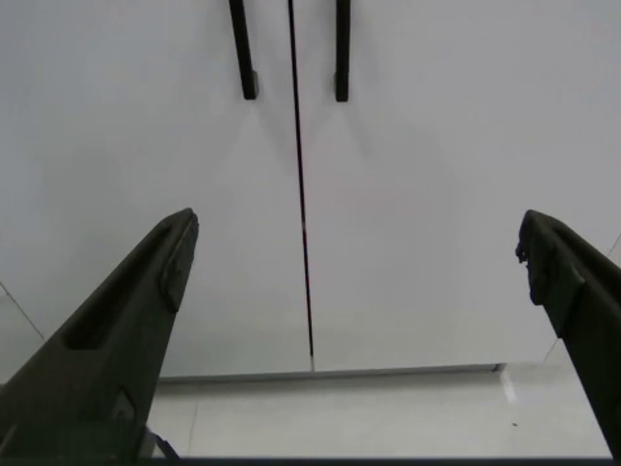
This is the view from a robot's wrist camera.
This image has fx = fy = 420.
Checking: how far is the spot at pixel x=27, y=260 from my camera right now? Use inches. I'd say 20.7 inches.
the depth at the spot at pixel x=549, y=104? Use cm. Looks like 38.8 centimeters.
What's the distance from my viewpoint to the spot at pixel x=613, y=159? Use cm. The depth is 42.6 centimeters.
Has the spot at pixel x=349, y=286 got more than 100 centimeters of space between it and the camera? no
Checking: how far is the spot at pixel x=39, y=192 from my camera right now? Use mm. I'd say 458 millimeters.
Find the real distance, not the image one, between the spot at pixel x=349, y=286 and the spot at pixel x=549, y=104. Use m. I get 0.314 meters.
